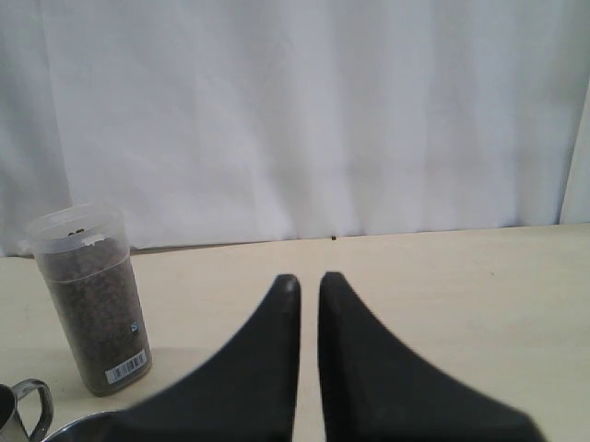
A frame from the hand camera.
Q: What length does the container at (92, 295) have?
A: I make the container at (92, 295) about 18.1 cm.
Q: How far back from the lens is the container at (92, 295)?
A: It's roughly 40.2 cm from the lens.
